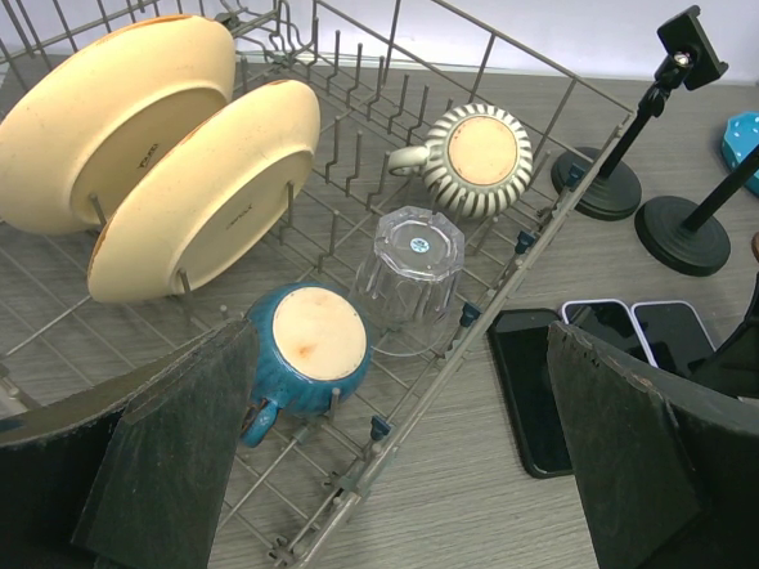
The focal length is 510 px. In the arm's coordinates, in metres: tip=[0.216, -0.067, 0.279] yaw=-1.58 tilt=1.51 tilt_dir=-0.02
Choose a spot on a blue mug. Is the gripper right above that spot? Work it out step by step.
Blue mug: pixel (315, 349)
Spot straight below the gripper: (339, 509)
Offset right in the image: about -0.028 m
Offset up in the image: about 0.065 m
Image right, in the arm's axes = (cos(yaw), sin(yaw)) = (cos(-1.58), sin(-1.58)) = (-0.009, -1.000)
Image up, in the arm's axes = (-sin(yaw), cos(yaw)) = (1.000, -0.009)
Move = offset right * image right + offset up * image up = -0.028 * (-0.009, -1.000) + 0.065 * (1.000, -0.009) = (0.065, 0.027) m
Target = tip + move = (0.216, -0.067) + (0.065, 0.027) = (0.281, -0.040) m
Distance to move = sqrt(0.065^2 + 0.027^2) = 0.070 m
Lined up (within 0.02 m)? 0.070 >= 0.02, so no
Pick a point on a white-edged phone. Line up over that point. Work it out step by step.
White-edged phone: pixel (607, 319)
Spot straight below the gripper: (339, 509)
Offset right in the image: about 0.244 m
Offset up in the image: about 0.174 m
Image right, in the arm's axes = (cos(yaw), sin(yaw)) = (cos(-1.58), sin(-1.58)) = (-0.009, -1.000)
Image up, in the arm's axes = (-sin(yaw), cos(yaw)) = (1.000, -0.009)
Move = offset right * image right + offset up * image up = 0.244 * (-0.009, -1.000) + 0.174 * (1.000, -0.009) = (0.172, -0.246) m
Target = tip + move = (0.216, -0.067) + (0.172, -0.246) = (0.388, -0.313) m
Distance to move = sqrt(0.172^2 + (-0.246)^2) = 0.300 m
Lined up before the move (within 0.02 m)? 0.300 >= 0.02, so no
